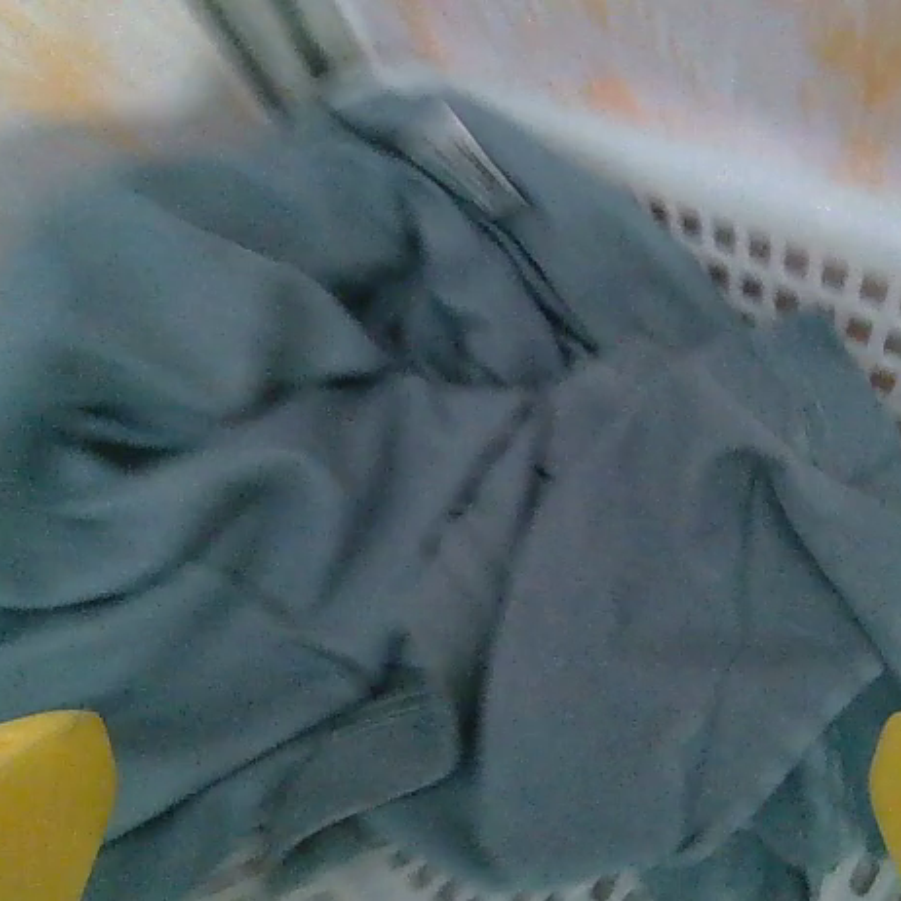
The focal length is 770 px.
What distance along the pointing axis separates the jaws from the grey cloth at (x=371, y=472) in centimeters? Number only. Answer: 13.4
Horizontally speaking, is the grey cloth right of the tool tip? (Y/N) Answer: N
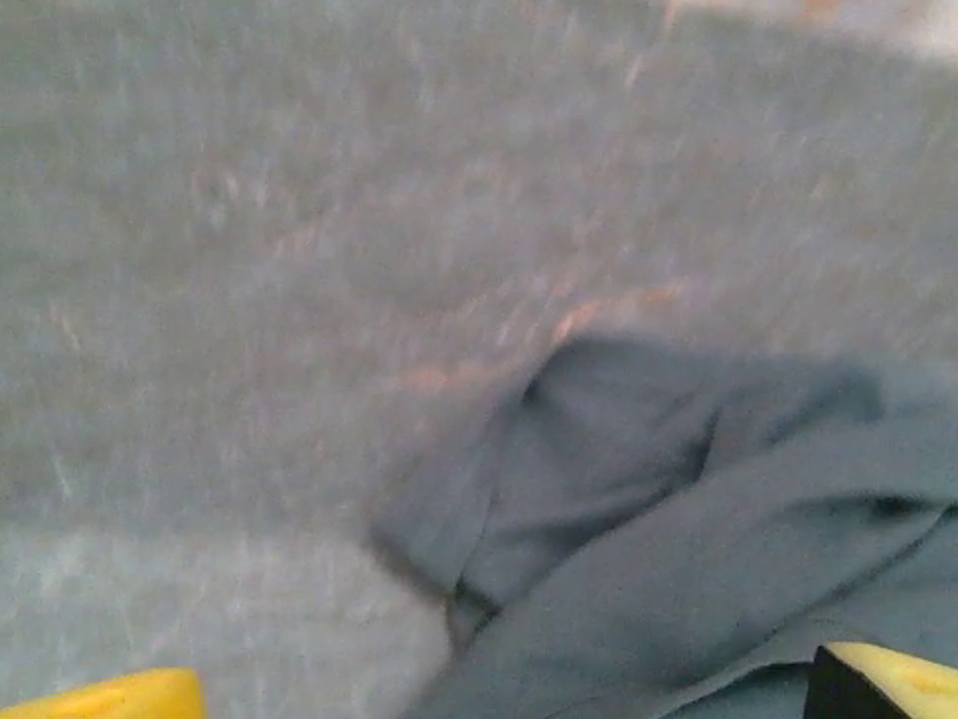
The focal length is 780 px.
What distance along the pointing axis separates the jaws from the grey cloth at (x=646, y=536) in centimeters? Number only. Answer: 18.0
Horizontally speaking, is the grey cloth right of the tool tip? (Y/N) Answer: Y
